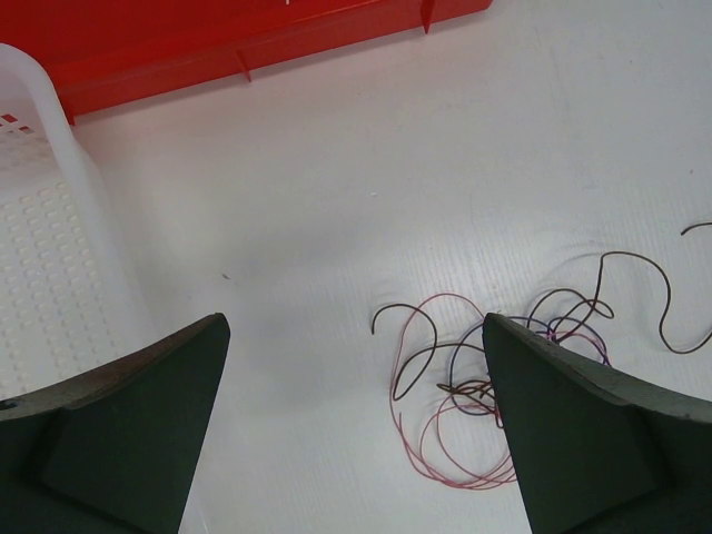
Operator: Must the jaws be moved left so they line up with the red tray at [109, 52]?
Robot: yes
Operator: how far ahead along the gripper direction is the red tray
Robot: In the pointing direction, the distance still to close between the jaws and the red tray is 202 millimetres.
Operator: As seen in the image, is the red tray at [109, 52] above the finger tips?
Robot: Yes.
